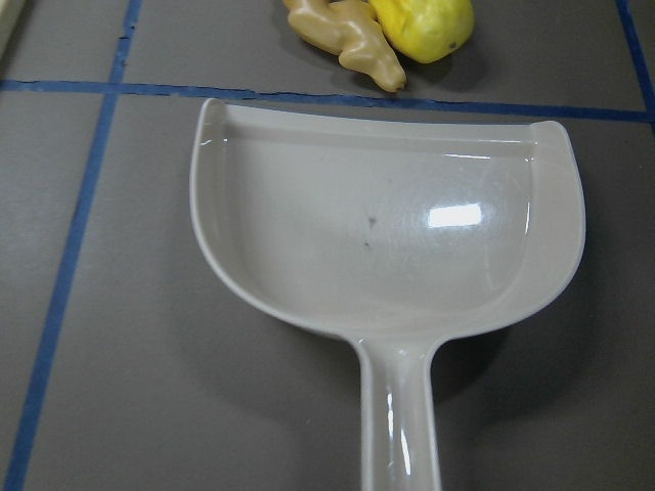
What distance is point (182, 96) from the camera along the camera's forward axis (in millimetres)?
342

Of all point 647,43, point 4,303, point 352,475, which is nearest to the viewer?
point 352,475

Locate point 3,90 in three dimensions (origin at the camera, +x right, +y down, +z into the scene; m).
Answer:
(-0.230, -0.112, 0.335)

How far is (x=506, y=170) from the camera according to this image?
328 mm

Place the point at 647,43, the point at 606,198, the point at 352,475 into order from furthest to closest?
1. the point at 647,43
2. the point at 606,198
3. the point at 352,475

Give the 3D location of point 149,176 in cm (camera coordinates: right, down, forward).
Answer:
(-11.8, -4.8, 31.6)

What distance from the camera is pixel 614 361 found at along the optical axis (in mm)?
283

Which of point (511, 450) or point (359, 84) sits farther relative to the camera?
point (359, 84)

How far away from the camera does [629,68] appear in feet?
1.212

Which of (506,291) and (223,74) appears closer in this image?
(506,291)

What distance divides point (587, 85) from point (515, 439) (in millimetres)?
267

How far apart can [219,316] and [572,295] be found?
8.57 inches

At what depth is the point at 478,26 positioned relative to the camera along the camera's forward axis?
379mm

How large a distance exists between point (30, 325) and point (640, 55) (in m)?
0.474

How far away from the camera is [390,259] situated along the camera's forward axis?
0.299 m

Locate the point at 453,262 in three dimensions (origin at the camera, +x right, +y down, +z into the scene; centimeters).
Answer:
(7.9, 0.9, 30.0)

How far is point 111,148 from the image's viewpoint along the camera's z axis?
0.322 m

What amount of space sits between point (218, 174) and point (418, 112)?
0.490 feet

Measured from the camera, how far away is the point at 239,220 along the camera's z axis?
30.5 cm

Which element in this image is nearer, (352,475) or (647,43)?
(352,475)

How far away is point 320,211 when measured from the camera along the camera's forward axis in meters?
0.310

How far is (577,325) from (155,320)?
0.254 meters

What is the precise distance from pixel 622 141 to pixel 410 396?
25.5 centimetres
